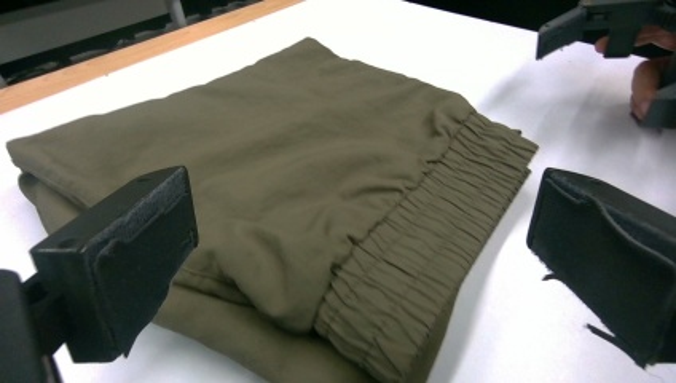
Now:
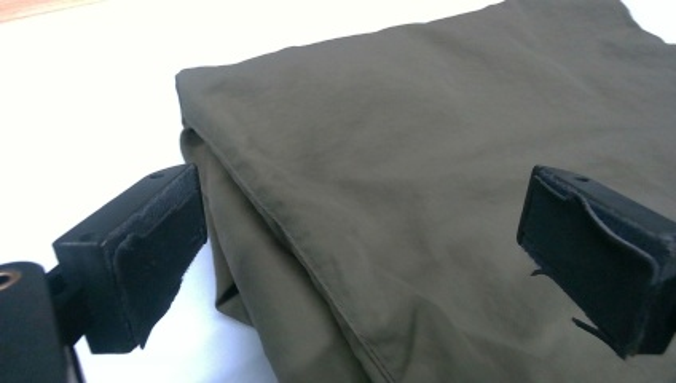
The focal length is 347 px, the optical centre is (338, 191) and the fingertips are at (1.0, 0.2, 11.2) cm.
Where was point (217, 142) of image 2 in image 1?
[50, 177]
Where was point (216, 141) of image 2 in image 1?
[49, 177]
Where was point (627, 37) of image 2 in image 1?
[330, 63]
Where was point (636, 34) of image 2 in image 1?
[335, 60]
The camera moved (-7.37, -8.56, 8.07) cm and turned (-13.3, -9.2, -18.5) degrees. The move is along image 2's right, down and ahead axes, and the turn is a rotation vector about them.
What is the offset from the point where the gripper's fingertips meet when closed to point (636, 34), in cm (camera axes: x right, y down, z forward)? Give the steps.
In image 1: (335, 60)
Lens distortion: small
Corrected for the turn = (335, 60) rotated by (13.3, 9.2, 18.5) degrees = (456, -29)
Parallax in x = 456 - 636 = -180 px
Pixels from centre = 456 - 338 = 118 px
Depth = (focal length * move right - pixels from centre * move ahead) / parallax = (347 * (-7.37) - 118 * 8.07) / (-180) = (-2557.39 - 952.26) / (-180) = -3509.65 / (-180) = 19.5 cm
Right of the camera ~ 16.9 cm
Down from the camera ~ -8.9 cm
From the fingertips = (right, down, depth) - fingertips = (16.9, -8.9, 19.5) - (1.0, 0.2, 11.2) = (15.9, -9.1, 8.3) cm
Would closing now pinch that exact spot? no
